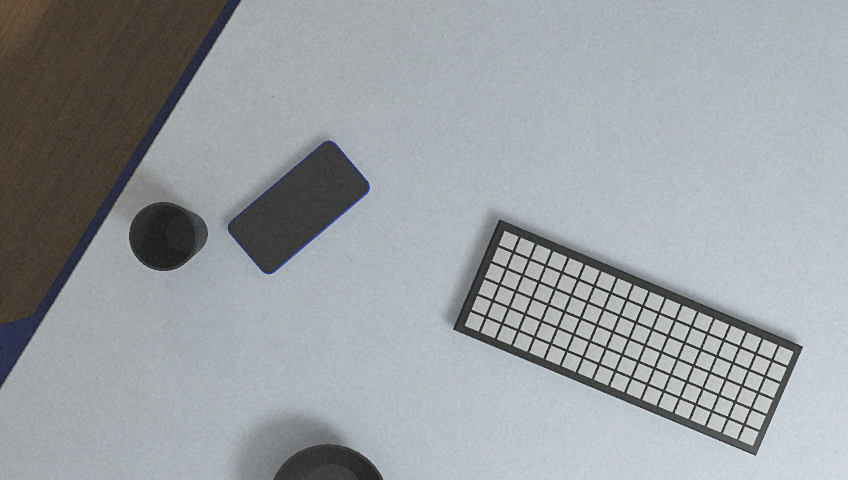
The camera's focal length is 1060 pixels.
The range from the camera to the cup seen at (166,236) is 116 cm.
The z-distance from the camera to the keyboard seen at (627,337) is 115 cm.
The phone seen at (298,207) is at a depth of 115 cm.
